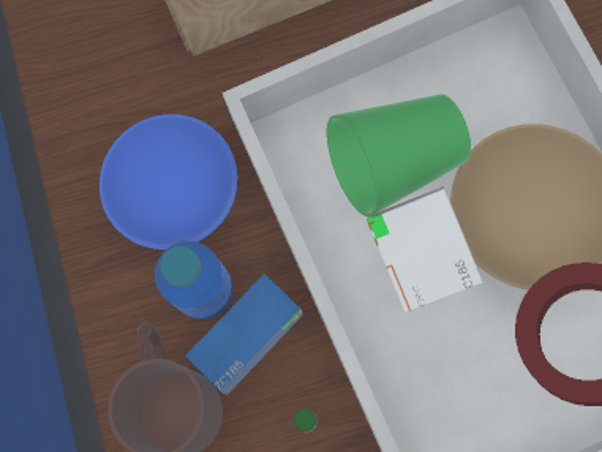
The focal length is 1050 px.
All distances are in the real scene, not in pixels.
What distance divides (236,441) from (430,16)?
1.315 feet

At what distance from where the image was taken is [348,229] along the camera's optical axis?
940 millimetres

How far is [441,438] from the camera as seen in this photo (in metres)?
0.900

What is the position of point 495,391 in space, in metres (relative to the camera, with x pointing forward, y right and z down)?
(0.905, 0.164, 0.139)

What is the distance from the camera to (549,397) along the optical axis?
90.2cm

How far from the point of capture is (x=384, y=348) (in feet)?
3.009

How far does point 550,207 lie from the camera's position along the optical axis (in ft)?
3.052

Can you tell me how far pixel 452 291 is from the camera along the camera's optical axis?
0.863 meters

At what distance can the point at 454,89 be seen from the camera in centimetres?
96.1

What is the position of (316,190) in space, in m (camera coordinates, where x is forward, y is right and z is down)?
(0.949, 0.014, -0.032)

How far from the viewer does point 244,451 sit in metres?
0.909

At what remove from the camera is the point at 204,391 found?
82.9 cm

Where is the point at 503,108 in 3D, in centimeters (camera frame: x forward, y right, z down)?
(95.5, 18.3, -10.7)
